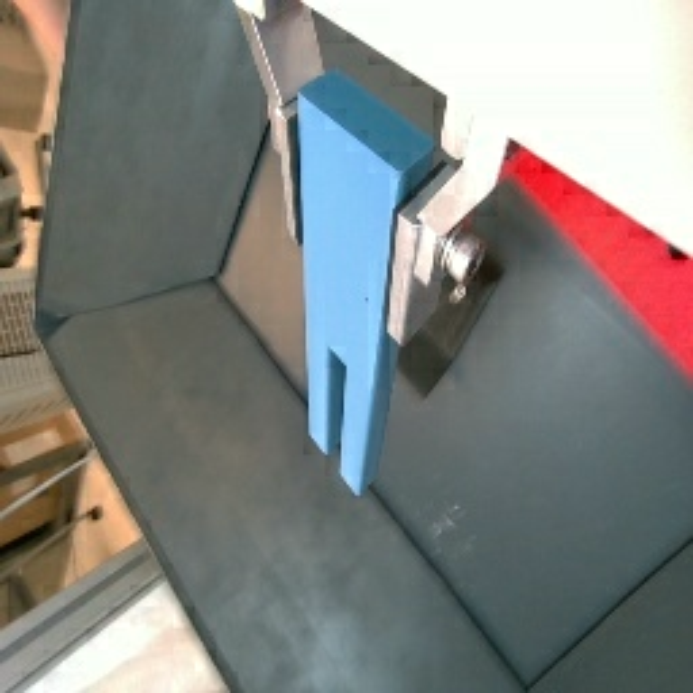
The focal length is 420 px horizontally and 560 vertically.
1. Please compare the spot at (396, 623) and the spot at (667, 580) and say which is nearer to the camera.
The spot at (667, 580)
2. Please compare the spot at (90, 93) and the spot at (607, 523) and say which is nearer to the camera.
The spot at (607, 523)
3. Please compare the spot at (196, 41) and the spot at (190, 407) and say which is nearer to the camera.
The spot at (196, 41)
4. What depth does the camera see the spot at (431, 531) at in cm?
44.7 cm
